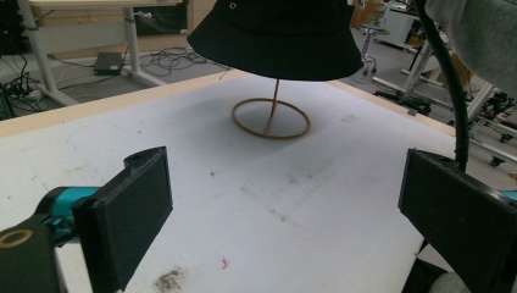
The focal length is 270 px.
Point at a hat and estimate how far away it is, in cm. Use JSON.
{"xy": [281, 39], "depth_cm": 36.5}
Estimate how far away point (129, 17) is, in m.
1.810
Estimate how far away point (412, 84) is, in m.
2.630
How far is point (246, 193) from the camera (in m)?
0.357
